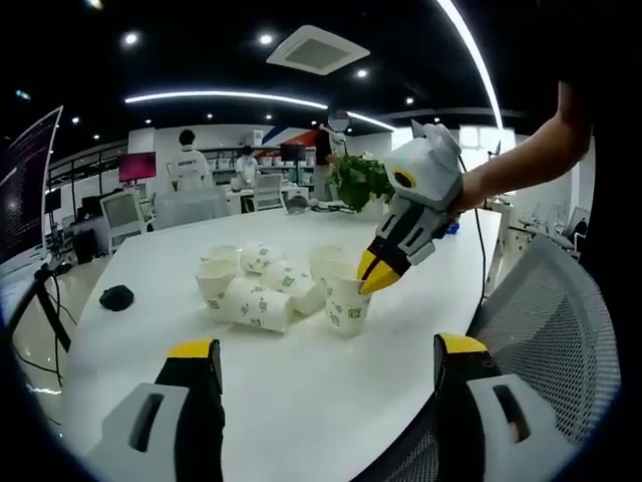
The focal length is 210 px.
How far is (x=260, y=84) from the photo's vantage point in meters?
3.083

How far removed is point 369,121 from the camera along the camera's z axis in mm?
5231

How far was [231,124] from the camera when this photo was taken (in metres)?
4.576

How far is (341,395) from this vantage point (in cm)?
17.9

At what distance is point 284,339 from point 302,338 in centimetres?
2.5

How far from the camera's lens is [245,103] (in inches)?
156.85

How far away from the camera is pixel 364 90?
3.665 meters

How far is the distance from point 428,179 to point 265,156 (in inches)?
231.28

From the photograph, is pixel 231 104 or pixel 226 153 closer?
pixel 231 104

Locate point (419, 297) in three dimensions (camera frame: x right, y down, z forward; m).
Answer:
(0.173, 0.107, 0.354)

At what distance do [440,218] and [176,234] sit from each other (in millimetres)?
979

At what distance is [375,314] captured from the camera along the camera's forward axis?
1.037ft

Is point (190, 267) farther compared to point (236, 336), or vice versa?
point (190, 267)

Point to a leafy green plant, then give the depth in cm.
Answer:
[361, 181], 82.0 cm

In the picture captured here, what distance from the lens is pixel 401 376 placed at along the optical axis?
0.197m

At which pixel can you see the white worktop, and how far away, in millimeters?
(301, 392), 183 millimeters

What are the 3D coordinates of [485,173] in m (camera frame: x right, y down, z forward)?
(0.204, -0.085, 0.206)

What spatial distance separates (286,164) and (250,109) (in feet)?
5.961

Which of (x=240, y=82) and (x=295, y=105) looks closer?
(x=240, y=82)
